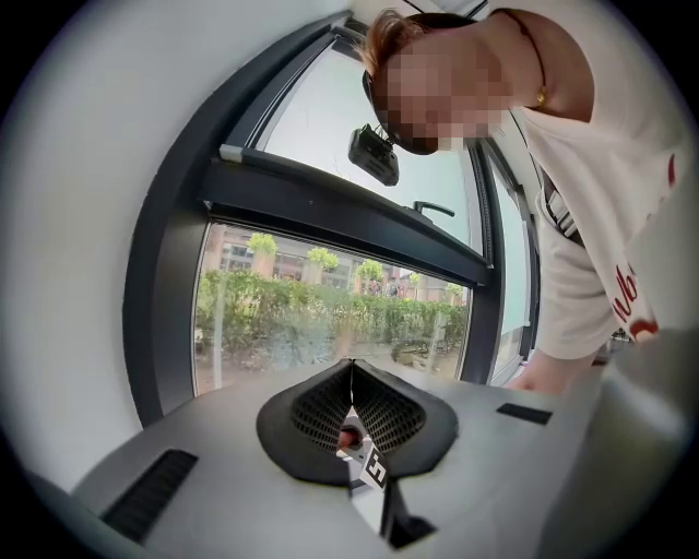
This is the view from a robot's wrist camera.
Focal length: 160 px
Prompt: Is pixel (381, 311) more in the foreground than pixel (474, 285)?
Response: yep

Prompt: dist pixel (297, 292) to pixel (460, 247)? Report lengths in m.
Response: about 0.443 metres

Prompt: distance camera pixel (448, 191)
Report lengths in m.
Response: about 0.521 metres

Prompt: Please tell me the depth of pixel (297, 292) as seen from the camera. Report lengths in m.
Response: about 0.316 metres

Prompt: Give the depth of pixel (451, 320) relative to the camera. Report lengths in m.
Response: about 0.549 metres

